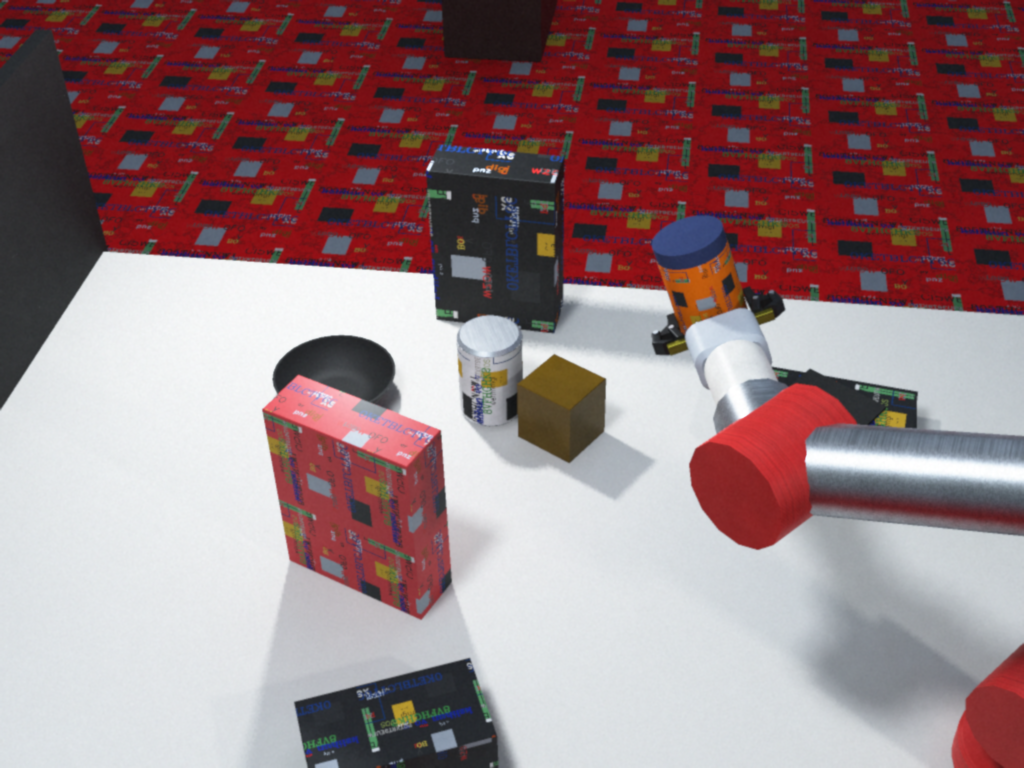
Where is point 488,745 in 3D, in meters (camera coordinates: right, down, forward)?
(-0.020, 0.312, 1.165)

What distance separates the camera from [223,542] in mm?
1424

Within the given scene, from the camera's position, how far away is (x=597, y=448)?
152.5cm

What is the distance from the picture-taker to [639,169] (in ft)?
11.121

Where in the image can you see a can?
(489, 369)

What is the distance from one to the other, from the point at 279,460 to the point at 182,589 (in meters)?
0.190

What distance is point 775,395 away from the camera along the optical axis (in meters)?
1.053

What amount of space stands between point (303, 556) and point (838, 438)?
616 mm

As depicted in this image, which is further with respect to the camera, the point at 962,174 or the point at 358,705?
the point at 962,174

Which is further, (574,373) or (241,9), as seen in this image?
(241,9)

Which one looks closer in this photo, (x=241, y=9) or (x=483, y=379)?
(x=483, y=379)

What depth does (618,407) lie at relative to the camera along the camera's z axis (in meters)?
1.577

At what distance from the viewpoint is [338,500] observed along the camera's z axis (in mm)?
1290

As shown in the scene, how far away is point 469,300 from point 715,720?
2.126 ft

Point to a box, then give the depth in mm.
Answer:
[361,494], 1264 mm

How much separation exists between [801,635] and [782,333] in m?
0.478

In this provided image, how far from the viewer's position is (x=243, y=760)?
1.219 m

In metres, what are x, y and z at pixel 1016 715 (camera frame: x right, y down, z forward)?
(0.410, 0.270, 1.098)

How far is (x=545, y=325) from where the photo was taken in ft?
5.510
